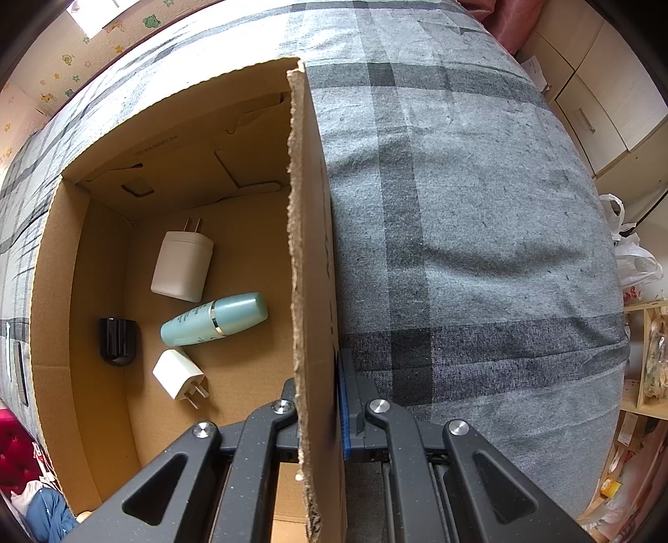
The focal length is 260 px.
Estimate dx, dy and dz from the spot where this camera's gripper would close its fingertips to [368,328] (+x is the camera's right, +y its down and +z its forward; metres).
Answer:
(0.025, -0.011, 0.038)

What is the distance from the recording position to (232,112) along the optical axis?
0.111 m

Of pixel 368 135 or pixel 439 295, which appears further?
pixel 368 135

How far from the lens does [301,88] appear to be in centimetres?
7.6

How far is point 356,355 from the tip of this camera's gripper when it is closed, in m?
0.040

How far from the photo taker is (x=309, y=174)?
0.080 m

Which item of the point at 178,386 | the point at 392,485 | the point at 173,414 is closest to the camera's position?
the point at 392,485

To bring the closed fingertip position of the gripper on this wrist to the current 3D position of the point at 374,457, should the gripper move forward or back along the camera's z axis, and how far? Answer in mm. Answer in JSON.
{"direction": "back", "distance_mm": 62}

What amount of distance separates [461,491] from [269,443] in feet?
0.181

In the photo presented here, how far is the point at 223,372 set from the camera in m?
0.174

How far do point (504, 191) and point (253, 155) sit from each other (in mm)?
200

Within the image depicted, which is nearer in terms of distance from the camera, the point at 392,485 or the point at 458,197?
the point at 392,485

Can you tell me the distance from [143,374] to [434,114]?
36.7cm

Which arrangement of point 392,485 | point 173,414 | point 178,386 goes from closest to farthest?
point 392,485, point 178,386, point 173,414

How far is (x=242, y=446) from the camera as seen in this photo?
0.198 ft

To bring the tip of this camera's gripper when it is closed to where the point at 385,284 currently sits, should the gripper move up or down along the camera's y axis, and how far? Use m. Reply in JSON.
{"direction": "up", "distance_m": 0.040}

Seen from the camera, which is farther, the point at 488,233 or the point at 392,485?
the point at 488,233

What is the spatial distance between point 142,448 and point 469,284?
331mm

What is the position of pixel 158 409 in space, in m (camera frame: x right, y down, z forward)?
(-0.153, 0.108, 0.175)

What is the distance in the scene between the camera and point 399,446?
2.42 inches

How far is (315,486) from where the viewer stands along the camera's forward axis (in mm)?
56

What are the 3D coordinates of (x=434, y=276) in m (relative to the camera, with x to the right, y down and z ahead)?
(0.072, -0.009, 0.168)

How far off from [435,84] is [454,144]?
98 mm

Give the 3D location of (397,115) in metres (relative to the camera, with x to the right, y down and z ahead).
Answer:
(0.063, -0.161, 0.193)

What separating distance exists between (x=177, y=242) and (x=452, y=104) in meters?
0.287

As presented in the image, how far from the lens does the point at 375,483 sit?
0.146 m

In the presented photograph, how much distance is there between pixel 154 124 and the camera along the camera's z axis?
4.08 inches
